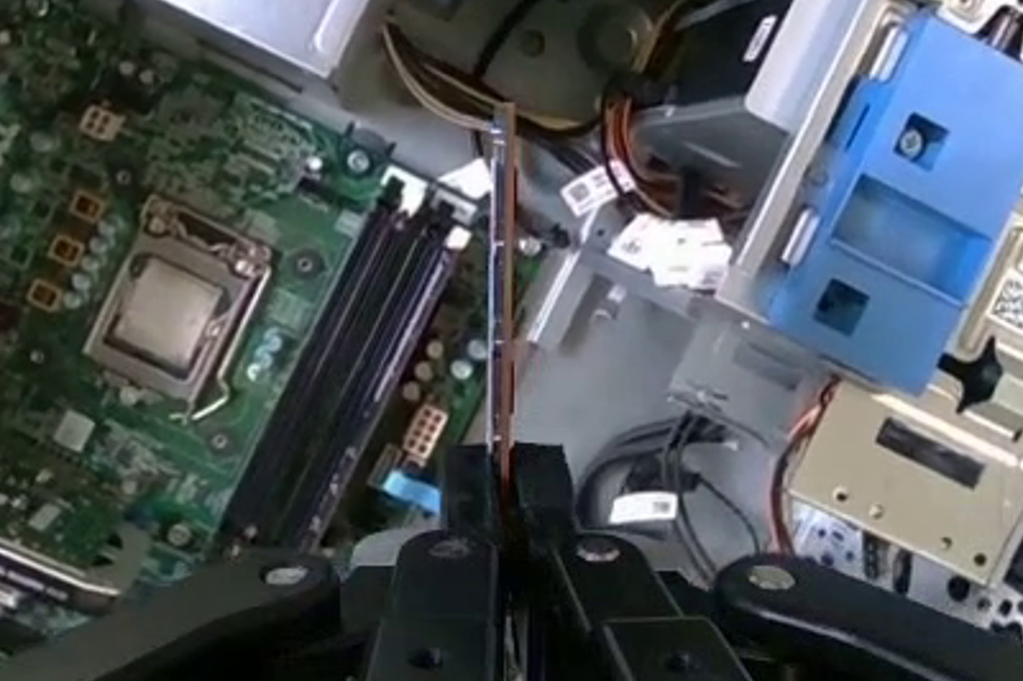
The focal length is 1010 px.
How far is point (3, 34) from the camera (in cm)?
36.4
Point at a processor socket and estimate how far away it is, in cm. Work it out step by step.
Pixel: (185, 293)
Endpoints: (138, 385), (215, 224)
Span in the image = √((215 - 138)² + (385 - 224)²) = 178 px
Physical span ≈ 6.7 cm
Distance = focal length × physical span / span in the image = 1010 × 6.7 / 178 = 38.0 cm
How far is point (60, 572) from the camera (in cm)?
31.2
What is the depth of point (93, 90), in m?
0.376
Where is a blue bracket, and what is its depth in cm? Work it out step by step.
Pixel: (937, 144)
Endpoints: (831, 356), (987, 44)
Span in the image = √((987 - 831)² + (356 - 44)²) = 349 px
Physical span ≈ 8.1 cm
Distance = focal length × physical span / span in the image = 1010 × 8.1 / 349 = 23.4 cm
